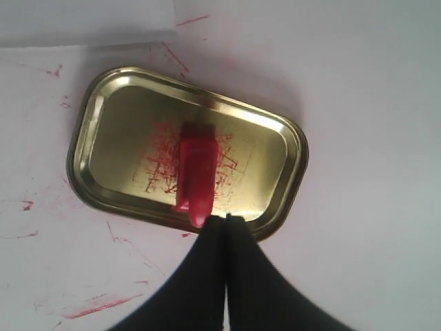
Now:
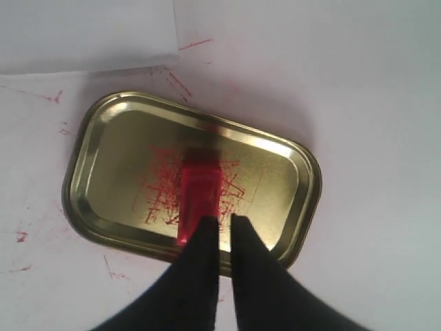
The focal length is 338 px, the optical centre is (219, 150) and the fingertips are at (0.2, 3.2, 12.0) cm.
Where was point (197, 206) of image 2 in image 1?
[194, 178]
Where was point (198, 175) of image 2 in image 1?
[196, 148]
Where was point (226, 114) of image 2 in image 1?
[222, 90]
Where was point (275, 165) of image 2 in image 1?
[266, 139]
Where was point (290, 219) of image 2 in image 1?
[278, 188]
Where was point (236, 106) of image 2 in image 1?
[231, 82]
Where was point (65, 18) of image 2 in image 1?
out of view
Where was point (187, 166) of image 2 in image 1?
[185, 140]
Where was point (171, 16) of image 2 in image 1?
out of view
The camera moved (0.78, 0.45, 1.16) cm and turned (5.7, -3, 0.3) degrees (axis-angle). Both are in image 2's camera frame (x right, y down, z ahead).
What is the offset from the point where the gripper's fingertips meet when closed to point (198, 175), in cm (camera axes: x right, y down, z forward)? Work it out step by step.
In image 1: (196, 148)
Lens distortion: small
Without the rotation = (196, 148) rotated by (-5.7, 3, -0.3) degrees = (214, 182)
Shift in x = 214 - 198 = 16 px
Pixels from centre = 214 - 219 = -5 px
Depth = (focal length * move right - pixels from centre * move ahead) / shift = (338 * 0.78 - (-5) * 1.16) / 16 = (263.64 - (-5.8)) / 16 = 269.44 / 16 = 16.8 cm
Right of the camera = (x - centre x) * depth / focal length = (198 - 219) * 16.8 / 338 = -1.0 cm
Down from the camera = (y - centre y) * depth / focal length = (175 - 150) * 16.8 / 338 = 1.2 cm
Offset = (right, down, depth) - fingertips = (-1.0, 1.2, 16.8) - (0.2, 3.2, 12.0) = (-1.2, -2.0, 4.8) cm
If I closed now, would that point be between the fingertips? no
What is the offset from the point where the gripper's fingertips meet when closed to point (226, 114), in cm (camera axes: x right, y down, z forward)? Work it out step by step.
In image 1: (222, 90)
Lens distortion: small
Without the rotation = (222, 90) rotated by (-5.7, 3, -0.3) degrees = (239, 124)
Shift in x = 239 - 226 = 13 px
Pixels from centre = 239 - 219 = 20 px
Depth = (focal length * move right - pixels from centre * move ahead) / shift = (338 * 0.78 - 20 * 1.16) / 13 = (263.64 - 23.2) / 13 = 240.44 / 13 = 18.5 cm
Right of the camera = (x - centre x) * depth / focal length = (226 - 219) * 18.5 / 338 = 0.4 cm
Down from the camera = (y - centre y) * depth / focal length = (114 - 150) * 18.5 / 338 = -2.0 cm
Offset = (right, down, depth) - fingertips = (0.4, -2.0, 18.5) - (0.2, 3.2, 12.0) = (0.2, -5.2, 6.5) cm
If I closed now, would that point be between the fingertips? no
